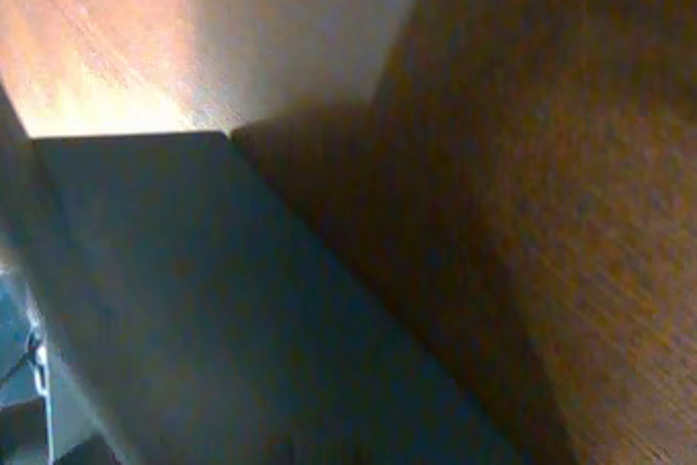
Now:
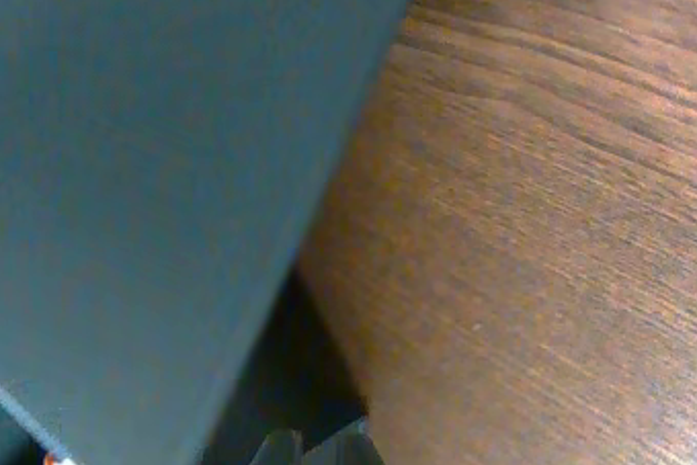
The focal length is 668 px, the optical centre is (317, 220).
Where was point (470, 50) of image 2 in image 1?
out of view
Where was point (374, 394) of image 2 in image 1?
[574, 423]
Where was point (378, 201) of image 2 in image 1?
[625, 170]
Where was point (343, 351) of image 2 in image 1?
[540, 359]
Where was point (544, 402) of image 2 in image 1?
out of view
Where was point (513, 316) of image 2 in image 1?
out of view
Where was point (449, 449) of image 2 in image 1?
out of view
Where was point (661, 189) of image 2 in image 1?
out of view
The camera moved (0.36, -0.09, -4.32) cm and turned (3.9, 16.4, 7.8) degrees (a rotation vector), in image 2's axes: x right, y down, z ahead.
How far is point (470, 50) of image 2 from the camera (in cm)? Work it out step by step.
In image 1: out of view, so can't triangulate
Estimated depth ~ 16.7 cm
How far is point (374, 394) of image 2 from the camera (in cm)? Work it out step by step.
In image 1: (574, 423)
Lens distortion: small
Corrected for the turn = (574, 423) rotated by (-3.9, -16.4, -7.8) degrees = (401, 435)
Shift in y = 435 - 394 = 41 px
Pixels from centre = 435 - 220 = 215 px
Depth = (focal length * move down - pixels from centre * move ahead) / shift = (668 * (-0.09) - 215 * (-4.32)) / 41 = (-60.12 - (-928.8)) / 41 = 868.68 / 41 = 21.2 cm
